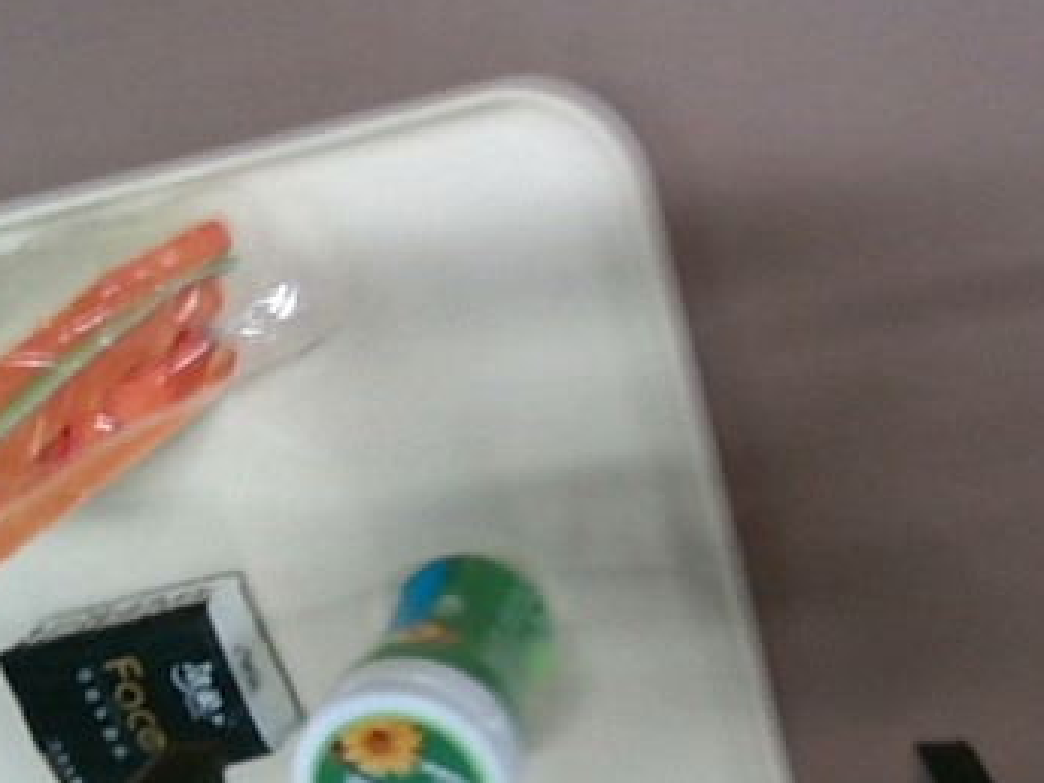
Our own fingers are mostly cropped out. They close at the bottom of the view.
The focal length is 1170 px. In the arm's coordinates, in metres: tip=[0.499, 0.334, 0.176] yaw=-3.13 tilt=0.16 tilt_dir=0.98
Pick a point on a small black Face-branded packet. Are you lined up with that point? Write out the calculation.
Small black Face-branded packet: at (132, 678)
Where the gripper would land: (684, 366)
Gap right in the picture ≈ -0.164 m
Gap up in the picture ≈ -0.089 m
Picture right, in the arm's axes = (cos(yaw), sin(yaw)) = (cos(-3.13), sin(-3.13)) = (-1.000, -0.012)
Picture up, in the arm's axes = (-sin(yaw), cos(yaw)) = (0.012, -1.000)
Move = gap right · picture right + gap up · picture up = -0.164 · (-1.000, -0.012) + (-0.089) · (0.012, -1.000) = (0.163, 0.091) m
Target = tip + move = (0.499, 0.334) + (0.163, 0.091) = (0.662, 0.425) m
Distance to move = √(0.163² + 0.091²) = 0.187 m
Lined up (within 0.02 m)? 0.187 ≥ 0.02, so no
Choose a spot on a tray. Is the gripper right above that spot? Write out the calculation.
Tray: at (502, 396)
Where the gripper would land: (684, 366)
Gap right in the picture ≈ -0.054 m
Gap up in the picture ≈ -0.009 m
Picture right, in the arm's axes = (cos(yaw), sin(yaw)) = (cos(-3.13), sin(-3.13)) = (-1.000, -0.012)
Picture up, in the arm's axes = (-sin(yaw), cos(yaw)) = (0.012, -1.000)
Move = gap right · picture right + gap up · picture up = -0.054 · (-1.000, -0.012) + (-0.009) · (0.012, -1.000) = (0.054, 0.010) m
Target = tip + move = (0.499, 0.334) + (0.054, 0.010) = (0.553, 0.344) m
Distance to move = √(0.054² + 0.010²) = 0.055 m
Lined up (within 0.02 m)? 0.055 ≥ 0.02, so no
